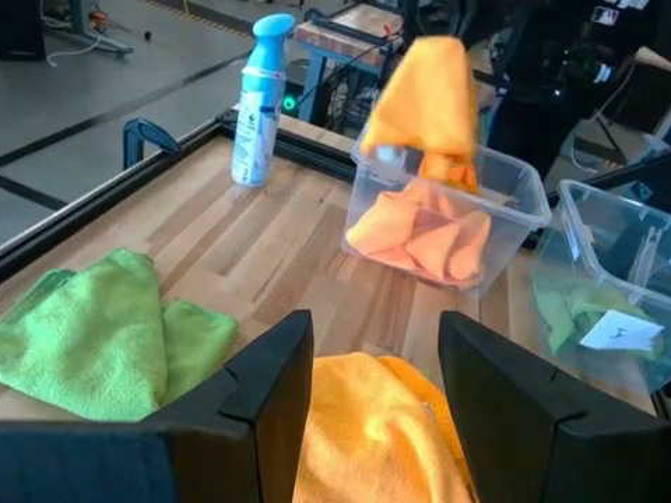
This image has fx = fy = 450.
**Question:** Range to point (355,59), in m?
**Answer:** 1.705 m

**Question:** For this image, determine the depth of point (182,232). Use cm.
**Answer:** 58.5 cm

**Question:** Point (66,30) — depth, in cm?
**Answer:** 337.2 cm

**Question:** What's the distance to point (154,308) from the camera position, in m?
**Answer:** 0.455 m

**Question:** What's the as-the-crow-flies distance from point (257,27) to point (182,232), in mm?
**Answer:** 283 mm

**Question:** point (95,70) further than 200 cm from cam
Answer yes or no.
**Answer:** Yes

